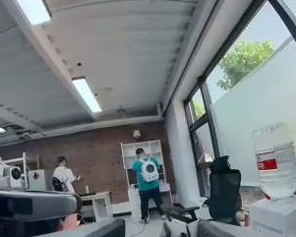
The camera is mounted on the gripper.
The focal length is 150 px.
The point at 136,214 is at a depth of three hundred seventeen centimetres.
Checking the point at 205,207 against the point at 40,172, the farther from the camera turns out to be the point at 40,172.
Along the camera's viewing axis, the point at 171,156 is four hundred twenty-seven centimetres out.
